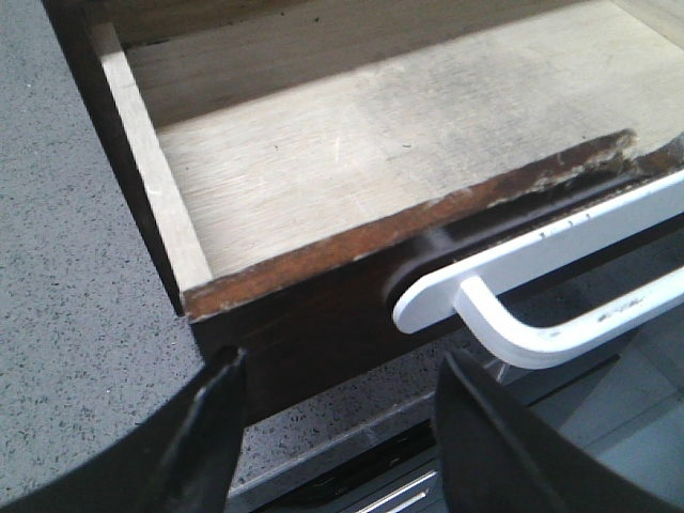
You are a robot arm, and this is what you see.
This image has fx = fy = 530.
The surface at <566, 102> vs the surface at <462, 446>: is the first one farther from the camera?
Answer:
yes
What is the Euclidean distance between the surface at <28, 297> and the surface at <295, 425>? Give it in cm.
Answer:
19.5cm
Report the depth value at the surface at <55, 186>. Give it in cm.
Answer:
41.0cm
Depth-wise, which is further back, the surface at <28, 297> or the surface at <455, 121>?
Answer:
the surface at <28, 297>
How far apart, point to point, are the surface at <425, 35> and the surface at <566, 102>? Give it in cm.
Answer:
9.5cm
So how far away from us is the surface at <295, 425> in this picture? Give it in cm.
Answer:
29.3cm
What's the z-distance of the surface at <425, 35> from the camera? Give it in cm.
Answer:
32.8cm
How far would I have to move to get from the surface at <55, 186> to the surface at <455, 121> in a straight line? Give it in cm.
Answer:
31.1cm
